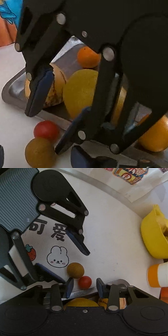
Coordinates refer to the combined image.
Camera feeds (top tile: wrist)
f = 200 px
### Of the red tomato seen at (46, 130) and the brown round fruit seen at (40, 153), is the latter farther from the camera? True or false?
False.

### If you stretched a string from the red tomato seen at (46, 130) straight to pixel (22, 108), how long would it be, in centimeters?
5.6 centimeters.

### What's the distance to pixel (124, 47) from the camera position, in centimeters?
9.5 centimeters.

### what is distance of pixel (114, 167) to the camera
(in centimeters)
9.4 centimeters.

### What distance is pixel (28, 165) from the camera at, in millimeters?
159 millimeters.

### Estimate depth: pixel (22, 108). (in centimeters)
21.2 centimeters.

